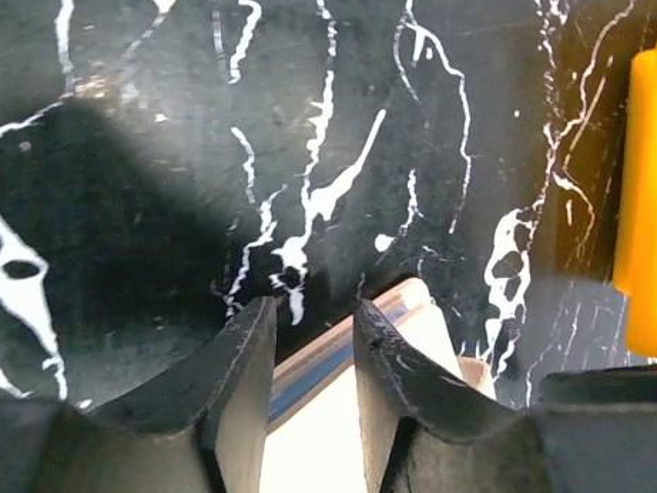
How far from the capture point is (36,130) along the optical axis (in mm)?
109

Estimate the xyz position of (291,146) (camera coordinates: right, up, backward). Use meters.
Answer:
(-0.010, 0.026, -0.141)

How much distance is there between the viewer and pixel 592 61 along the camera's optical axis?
7.71 inches

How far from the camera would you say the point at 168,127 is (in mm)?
123

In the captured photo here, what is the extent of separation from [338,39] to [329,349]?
3.37 inches

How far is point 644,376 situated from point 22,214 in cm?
20.0

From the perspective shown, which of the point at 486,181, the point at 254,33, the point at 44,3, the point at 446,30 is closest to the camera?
the point at 44,3

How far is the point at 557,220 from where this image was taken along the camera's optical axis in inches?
8.40

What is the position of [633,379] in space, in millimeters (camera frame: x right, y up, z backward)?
(109, -47, -199)

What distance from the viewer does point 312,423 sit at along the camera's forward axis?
149 mm

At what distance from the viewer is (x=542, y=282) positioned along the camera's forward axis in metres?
0.220

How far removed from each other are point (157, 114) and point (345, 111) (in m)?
0.050

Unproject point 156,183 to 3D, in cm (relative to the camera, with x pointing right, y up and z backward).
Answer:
(-3.9, 1.4, -12.6)

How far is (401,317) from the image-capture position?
17.4 cm

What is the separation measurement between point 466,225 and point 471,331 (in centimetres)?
4.3

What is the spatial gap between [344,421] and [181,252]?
0.216 feet

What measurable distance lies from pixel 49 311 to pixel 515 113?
5.88 inches

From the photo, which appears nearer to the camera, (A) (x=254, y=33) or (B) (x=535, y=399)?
(A) (x=254, y=33)

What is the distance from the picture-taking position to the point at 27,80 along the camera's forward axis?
0.347ft

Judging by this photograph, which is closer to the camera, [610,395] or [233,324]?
[233,324]

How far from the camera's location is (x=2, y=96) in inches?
4.10

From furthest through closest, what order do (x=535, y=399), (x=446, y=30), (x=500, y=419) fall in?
(x=535, y=399) > (x=446, y=30) > (x=500, y=419)

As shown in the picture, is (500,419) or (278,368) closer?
(500,419)
